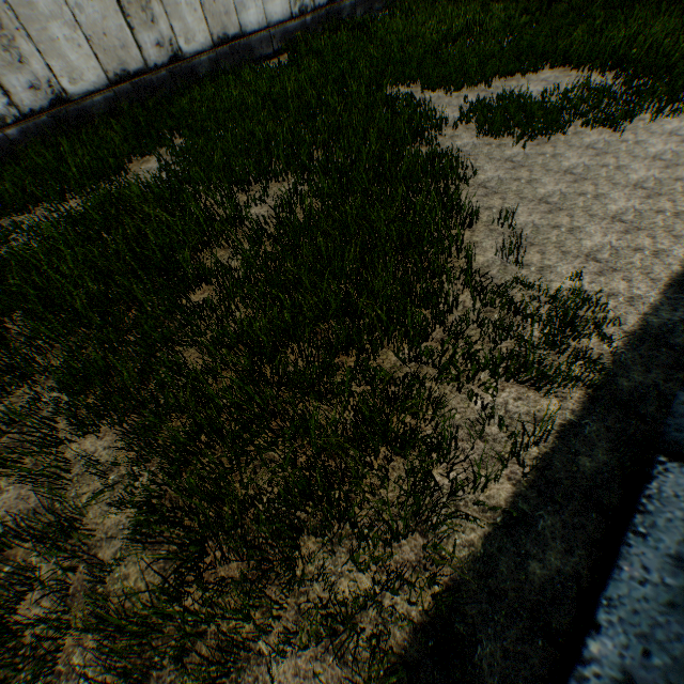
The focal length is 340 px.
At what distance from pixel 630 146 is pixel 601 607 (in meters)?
7.18

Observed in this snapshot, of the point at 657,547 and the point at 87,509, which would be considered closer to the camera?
the point at 657,547

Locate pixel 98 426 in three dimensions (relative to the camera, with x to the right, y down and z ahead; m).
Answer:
(-2.63, 0.92, 3.70)

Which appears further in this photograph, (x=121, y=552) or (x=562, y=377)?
(x=562, y=377)

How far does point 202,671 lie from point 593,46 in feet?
43.3

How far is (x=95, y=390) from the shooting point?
404 cm

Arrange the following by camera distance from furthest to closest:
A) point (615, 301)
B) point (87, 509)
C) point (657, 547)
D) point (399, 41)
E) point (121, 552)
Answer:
point (399, 41) → point (615, 301) → point (87, 509) → point (121, 552) → point (657, 547)

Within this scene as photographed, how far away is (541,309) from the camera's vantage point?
13.2 feet

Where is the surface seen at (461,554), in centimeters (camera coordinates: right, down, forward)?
(92, 164, 265)

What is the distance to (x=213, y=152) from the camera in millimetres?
7449

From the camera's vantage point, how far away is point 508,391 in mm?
3434

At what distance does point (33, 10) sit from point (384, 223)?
10.6m

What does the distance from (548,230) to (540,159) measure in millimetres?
2124

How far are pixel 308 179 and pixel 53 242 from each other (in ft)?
14.4

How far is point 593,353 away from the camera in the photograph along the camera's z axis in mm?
3578

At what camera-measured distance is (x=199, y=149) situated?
7.52 meters

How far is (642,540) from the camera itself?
94.4 inches

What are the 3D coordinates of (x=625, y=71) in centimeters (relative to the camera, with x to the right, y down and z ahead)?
(631, -603, 761)

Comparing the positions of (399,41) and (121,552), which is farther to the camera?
(399,41)

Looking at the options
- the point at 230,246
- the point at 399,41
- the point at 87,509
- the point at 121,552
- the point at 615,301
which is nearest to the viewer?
the point at 121,552

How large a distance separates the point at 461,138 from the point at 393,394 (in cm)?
630

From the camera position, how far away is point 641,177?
537 cm

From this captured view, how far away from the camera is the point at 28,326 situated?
15.2ft
